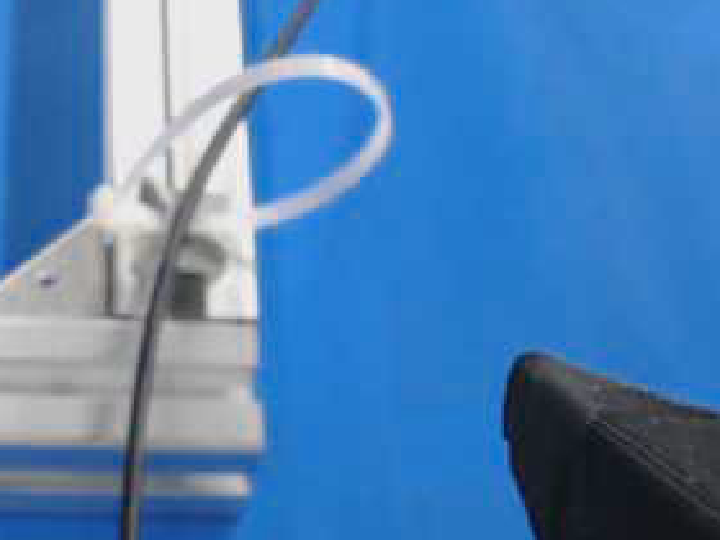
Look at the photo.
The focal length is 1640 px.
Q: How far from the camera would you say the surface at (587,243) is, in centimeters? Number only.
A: 39.9
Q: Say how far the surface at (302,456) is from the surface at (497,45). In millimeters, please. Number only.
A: 140
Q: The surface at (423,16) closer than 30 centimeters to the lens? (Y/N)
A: N
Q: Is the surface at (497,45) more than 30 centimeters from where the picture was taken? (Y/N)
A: Y
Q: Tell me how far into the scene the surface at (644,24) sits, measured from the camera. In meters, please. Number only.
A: 0.450
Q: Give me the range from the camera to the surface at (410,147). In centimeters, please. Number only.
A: 40.6
